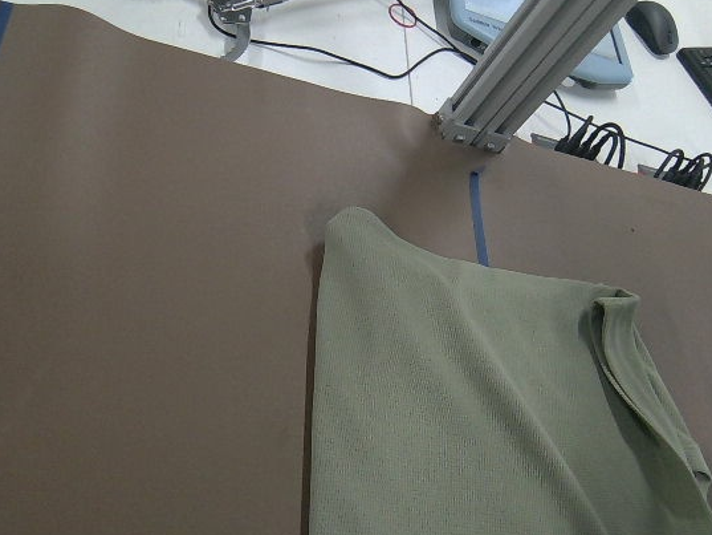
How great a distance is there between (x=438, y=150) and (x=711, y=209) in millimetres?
350

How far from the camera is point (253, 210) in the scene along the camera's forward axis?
462 millimetres

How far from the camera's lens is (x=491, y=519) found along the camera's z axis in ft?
1.357

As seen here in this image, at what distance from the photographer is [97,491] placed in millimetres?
332

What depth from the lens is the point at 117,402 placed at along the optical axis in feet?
1.175

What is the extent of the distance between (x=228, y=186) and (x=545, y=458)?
1.011ft

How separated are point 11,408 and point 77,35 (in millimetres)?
292

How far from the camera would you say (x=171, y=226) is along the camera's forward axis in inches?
16.84

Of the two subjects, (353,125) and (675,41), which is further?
(675,41)

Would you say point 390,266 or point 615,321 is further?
point 615,321

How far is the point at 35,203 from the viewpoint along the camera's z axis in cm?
39.6

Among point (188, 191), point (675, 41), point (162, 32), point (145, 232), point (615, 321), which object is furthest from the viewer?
point (675, 41)

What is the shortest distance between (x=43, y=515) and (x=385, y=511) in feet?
0.653

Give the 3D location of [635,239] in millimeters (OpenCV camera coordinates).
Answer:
(278, -27, 624)

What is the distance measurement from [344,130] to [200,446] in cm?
29.5

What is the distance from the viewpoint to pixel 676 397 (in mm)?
544

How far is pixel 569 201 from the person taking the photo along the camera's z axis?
2.007 ft

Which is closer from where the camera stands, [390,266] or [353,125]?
[390,266]

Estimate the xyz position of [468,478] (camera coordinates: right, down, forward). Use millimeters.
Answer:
(78, 145, 422)

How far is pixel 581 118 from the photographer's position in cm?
84.3

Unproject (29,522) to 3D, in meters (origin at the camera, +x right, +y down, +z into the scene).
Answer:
(-0.171, 0.134, 0.313)

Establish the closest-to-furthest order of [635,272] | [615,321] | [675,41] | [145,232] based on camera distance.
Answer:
[145,232] < [615,321] < [635,272] < [675,41]

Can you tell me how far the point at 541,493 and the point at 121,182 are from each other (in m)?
0.368
